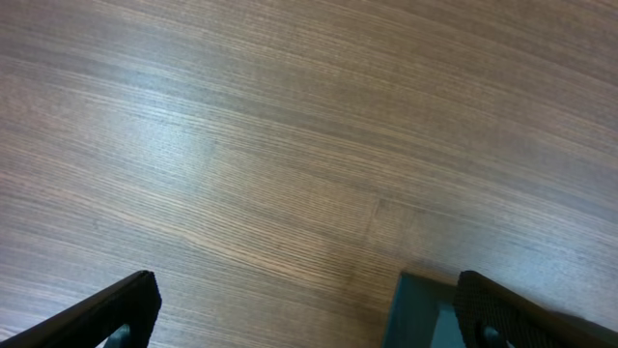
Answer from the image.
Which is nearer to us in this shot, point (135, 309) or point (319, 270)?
Point (135, 309)
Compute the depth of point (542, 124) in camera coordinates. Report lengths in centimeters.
31.3 centimeters
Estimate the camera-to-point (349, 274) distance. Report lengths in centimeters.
29.8 centimeters
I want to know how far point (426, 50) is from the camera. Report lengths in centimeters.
31.0 centimeters
